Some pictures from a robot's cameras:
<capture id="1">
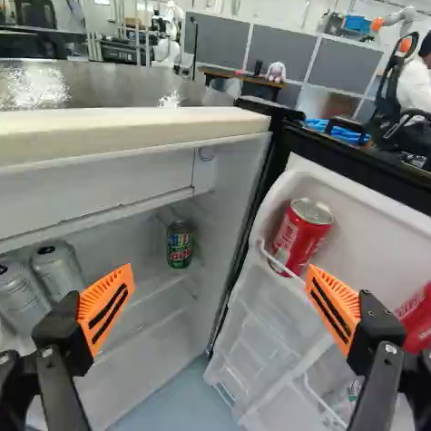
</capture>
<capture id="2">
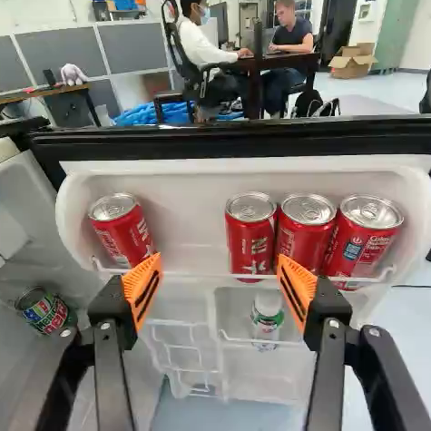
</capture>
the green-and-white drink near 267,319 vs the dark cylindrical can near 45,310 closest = The green-and-white drink.
